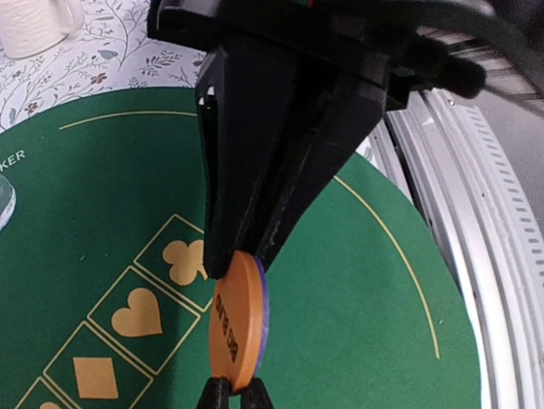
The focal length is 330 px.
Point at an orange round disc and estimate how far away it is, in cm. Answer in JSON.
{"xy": [238, 309], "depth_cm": 9.5}
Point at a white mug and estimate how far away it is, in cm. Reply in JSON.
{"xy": [33, 22], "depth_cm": 29.4}
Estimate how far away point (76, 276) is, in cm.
19.1
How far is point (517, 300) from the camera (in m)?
0.188
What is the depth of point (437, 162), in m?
0.255
